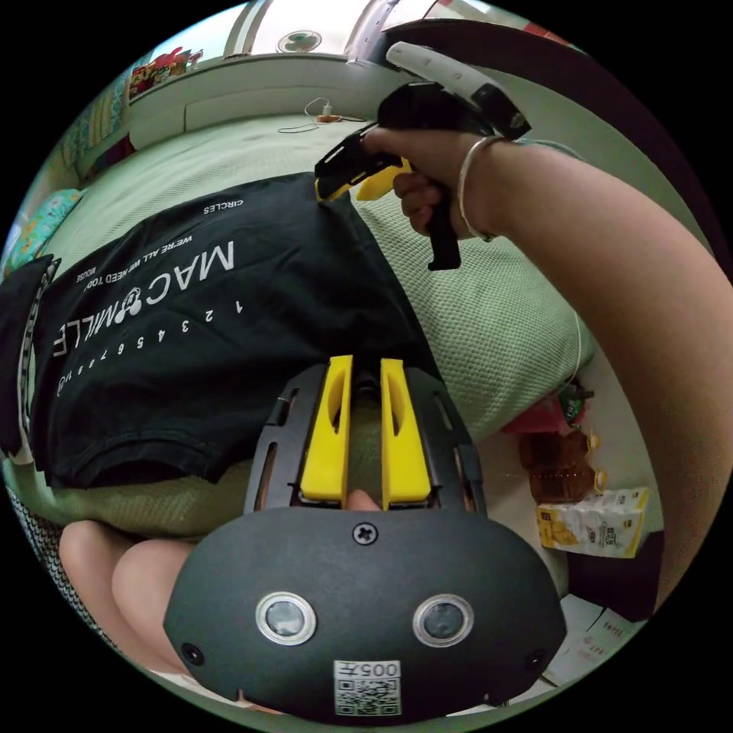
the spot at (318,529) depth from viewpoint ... 0.047 m
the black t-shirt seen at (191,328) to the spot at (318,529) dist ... 0.203 m
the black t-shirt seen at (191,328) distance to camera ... 0.154 m
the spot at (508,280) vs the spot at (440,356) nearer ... the spot at (440,356)
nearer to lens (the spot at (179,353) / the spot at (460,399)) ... the spot at (179,353)
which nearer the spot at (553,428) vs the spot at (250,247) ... the spot at (250,247)
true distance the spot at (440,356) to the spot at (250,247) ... 0.243 m
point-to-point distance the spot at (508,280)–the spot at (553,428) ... 0.639 m
